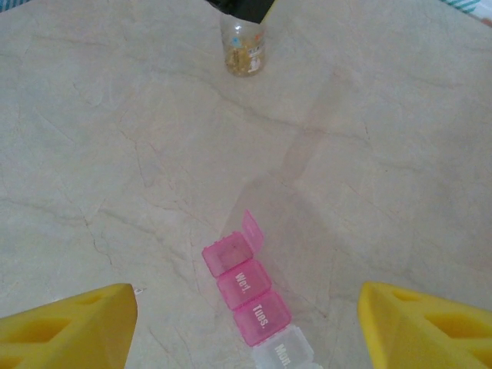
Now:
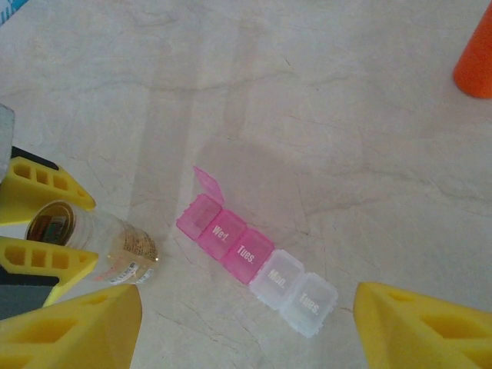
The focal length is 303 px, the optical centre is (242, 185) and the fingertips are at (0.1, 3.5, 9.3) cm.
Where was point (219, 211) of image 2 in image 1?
[249, 257]
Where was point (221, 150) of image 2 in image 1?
[269, 191]
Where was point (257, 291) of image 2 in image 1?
[258, 360]
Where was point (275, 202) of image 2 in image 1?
[305, 269]
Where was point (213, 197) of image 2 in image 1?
[248, 241]
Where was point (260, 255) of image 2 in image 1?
[274, 323]
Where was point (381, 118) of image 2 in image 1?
[440, 229]
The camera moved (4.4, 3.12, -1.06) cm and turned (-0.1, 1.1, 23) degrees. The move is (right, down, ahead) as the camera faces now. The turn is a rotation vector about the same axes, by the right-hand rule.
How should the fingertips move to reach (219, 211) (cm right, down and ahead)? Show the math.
In image 1: (249, 257)
Lens distortion: small
Corrected for the turn = (249, 257) rotated by (0.1, -1.1, -23) degrees = (271, 249)
Disparity in x = 271 − 219 = 52 px
Pixels from centre = 271 − 242 = 29 px
Depth = (focal length × move right − pixels from centre × move ahead) / disparity = (303 × 4.4 − 29 × (-1.06)) / 52 = (1333.2 − (-30.74)) / 52 = 1363.94 / 52 = 26.2 cm
Right of the camera = (x − centre x) × depth / focal length = (219 − 242) × 26.2 / 303 = -2.0 cm
Down from the camera = (y − centre y) × depth / focal length = (211 − 185) × 26.2 / 303 = 2.2 cm
From the fingertips = (right, down, depth) − fingertips = (-2.0, 2.2, 26.2) − (0.1, 3.5, 9.3) = (-2.1, -1.3, 16.9) cm
Between the fingers? no
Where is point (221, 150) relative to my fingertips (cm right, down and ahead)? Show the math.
In image 1: (269, 191)
Lens distortion: small
Corrected for the turn = (269, 191) rotated by (0.1, -1.1, -23) degrees = (263, 181)
Disparity in x = 263 − 221 = 42 px
Pixels from centre = 263 − 242 = 21 px
Depth = (focal length × move right − pixels from centre × move ahead) / disparity = (303 × 4.4 − 21 × (-1.06)) / 42 = (1333.2 − (-22.26)) / 42 = 1355.46 / 42 = 32.3 cm
Right of the camera = (x − centre x) × depth / focal length = (221 − 242) × 32.3 / 303 = -2.2 cm
Down from the camera = (y − centre y) × depth / focal length = (150 − 185) × 32.3 / 303 = -3.7 cm
From the fingertips = (right, down, depth) − fingertips = (-2.2, -3.7, 32.3) − (0.1, 3.5, 9.3) = (-2.3, -7.2, 23.0) cm
Between the fingers? no
